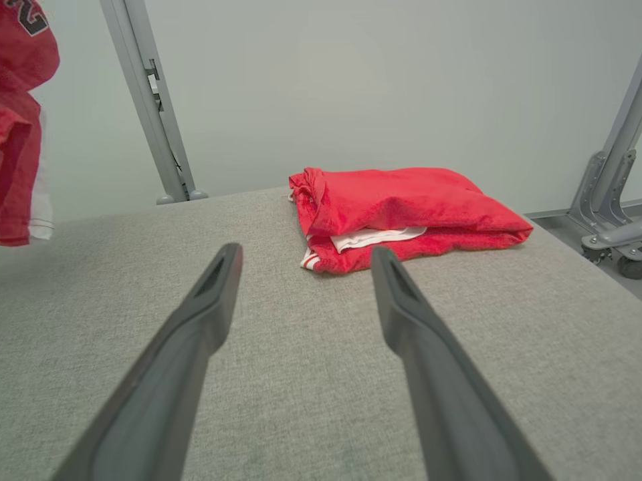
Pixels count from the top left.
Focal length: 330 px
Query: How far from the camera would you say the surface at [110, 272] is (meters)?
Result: 0.284 m
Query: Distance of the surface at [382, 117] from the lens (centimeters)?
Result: 67.5 cm
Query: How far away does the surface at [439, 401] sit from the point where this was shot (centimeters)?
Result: 6.5 cm
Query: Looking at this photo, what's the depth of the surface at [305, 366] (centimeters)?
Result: 20.4 cm
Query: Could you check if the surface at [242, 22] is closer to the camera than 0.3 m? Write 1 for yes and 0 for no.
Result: 0
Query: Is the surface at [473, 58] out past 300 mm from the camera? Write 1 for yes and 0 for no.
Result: 1
